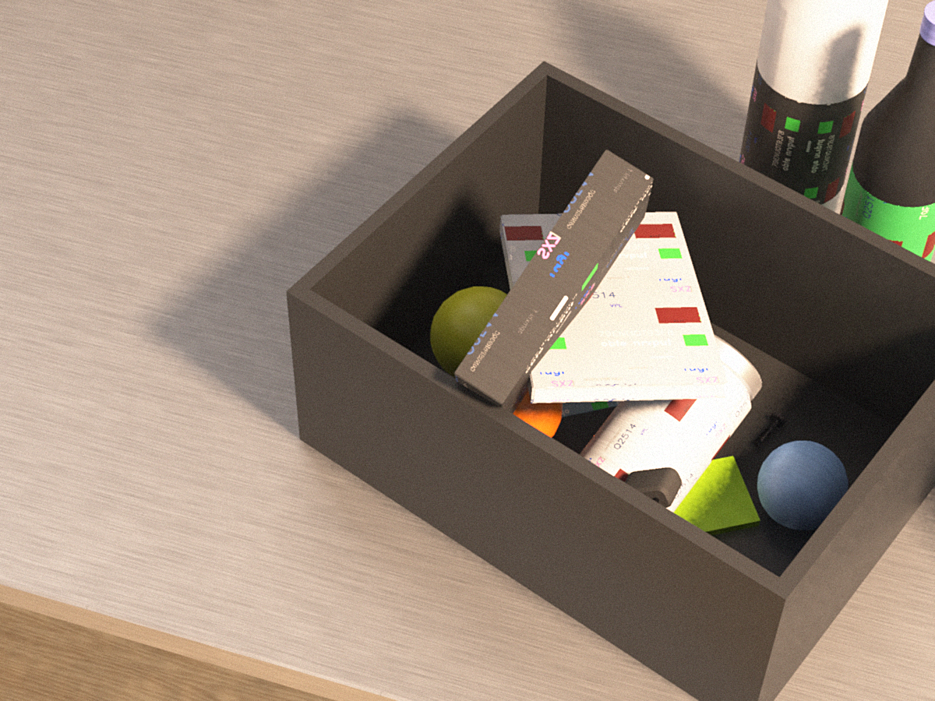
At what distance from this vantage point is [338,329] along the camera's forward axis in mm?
1267

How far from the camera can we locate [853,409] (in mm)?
1432

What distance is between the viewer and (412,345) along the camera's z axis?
1465mm

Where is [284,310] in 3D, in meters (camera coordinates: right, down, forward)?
(-0.147, -0.032, 1.492)

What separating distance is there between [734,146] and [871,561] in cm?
44.3

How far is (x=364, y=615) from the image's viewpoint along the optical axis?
4.308ft

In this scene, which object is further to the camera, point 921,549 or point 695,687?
point 921,549

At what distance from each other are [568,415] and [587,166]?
7.80 inches

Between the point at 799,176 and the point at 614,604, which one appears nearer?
the point at 614,604

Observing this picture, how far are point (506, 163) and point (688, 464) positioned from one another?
0.288m

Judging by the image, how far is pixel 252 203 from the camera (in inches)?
61.66

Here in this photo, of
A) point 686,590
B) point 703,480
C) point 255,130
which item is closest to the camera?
point 686,590

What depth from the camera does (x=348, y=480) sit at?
1.387 meters

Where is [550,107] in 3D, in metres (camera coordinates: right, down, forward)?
(0.064, -0.189, 1.444)

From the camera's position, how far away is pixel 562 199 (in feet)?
4.945

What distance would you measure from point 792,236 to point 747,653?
0.329m

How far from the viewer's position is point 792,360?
1451 mm
